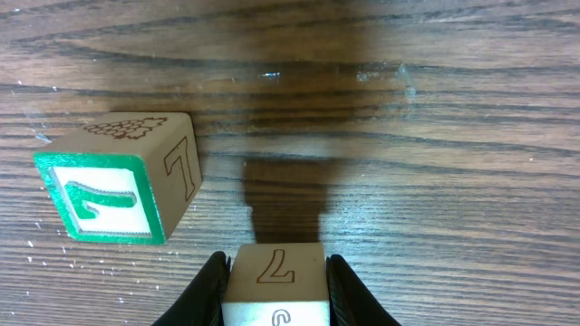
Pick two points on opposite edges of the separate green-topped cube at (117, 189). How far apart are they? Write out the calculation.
Real size ≈ 4.1 cm
Edges: (117, 112), (117, 242)
Size in pixels = 242 - 112 = 130 px
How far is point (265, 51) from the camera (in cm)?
8.6
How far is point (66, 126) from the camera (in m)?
0.103
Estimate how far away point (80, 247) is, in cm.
13.1
